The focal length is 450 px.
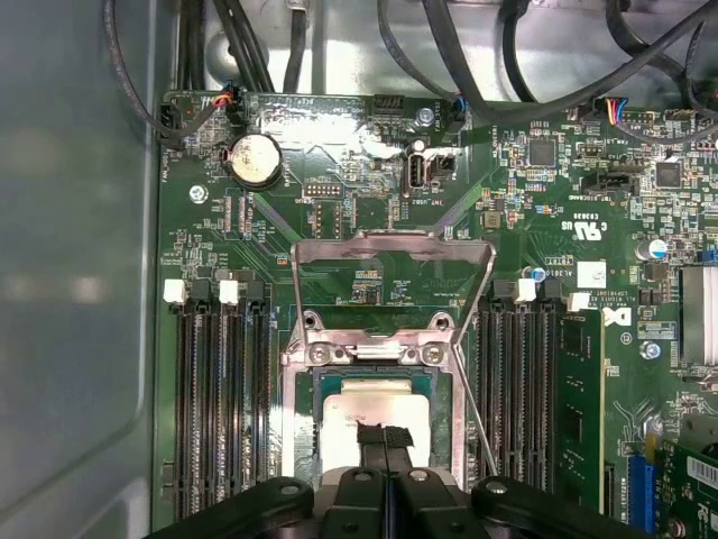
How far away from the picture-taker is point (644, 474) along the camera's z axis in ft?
0.60

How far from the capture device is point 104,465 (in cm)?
15.0

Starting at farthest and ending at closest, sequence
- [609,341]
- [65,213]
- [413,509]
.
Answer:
1. [609,341]
2. [65,213]
3. [413,509]

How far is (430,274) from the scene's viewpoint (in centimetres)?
19.1

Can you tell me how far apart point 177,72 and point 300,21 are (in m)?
0.06

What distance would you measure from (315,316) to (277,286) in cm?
2.0

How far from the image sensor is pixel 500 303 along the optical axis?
0.617 feet

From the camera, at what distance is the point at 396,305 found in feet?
0.62

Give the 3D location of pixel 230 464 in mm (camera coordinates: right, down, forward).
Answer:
(-52, 78, 183)

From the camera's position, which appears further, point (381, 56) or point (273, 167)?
point (381, 56)

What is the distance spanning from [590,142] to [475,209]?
62 millimetres

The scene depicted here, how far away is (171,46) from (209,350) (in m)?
0.14

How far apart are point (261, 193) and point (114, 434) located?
107 mm

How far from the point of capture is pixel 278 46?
0.21 meters

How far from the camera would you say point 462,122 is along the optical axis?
7.23 inches

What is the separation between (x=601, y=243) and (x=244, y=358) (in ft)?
0.54

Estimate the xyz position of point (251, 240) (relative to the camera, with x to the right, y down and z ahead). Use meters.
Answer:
(-0.044, -0.015, 0.187)

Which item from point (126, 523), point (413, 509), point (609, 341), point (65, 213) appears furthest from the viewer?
point (609, 341)

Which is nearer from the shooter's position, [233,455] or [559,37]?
[233,455]

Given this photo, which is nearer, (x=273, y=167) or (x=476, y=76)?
(x=273, y=167)

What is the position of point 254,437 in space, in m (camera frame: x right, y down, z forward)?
(-0.043, 0.067, 0.184)

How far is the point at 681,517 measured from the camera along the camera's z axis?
0.555 feet

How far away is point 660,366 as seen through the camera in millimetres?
196
